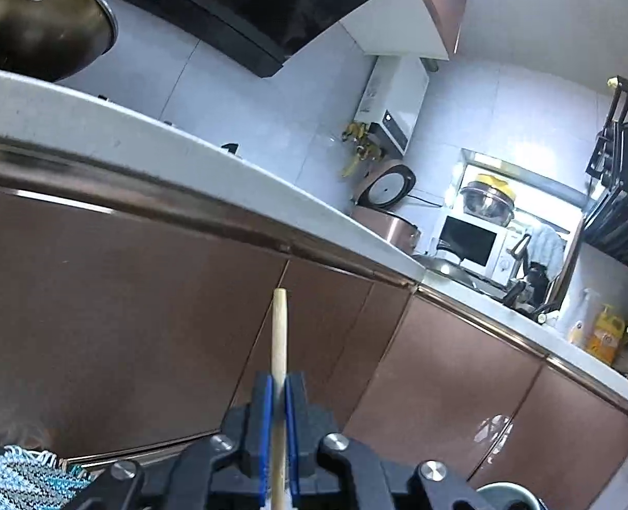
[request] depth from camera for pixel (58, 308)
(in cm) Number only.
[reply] 19.8
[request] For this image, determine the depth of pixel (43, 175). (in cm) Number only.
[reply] 16.1
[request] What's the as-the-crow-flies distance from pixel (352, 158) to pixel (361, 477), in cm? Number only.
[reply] 144.7
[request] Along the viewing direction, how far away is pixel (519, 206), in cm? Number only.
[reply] 132.8
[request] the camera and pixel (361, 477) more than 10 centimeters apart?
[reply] No
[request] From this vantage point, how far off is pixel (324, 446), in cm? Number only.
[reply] 7.4
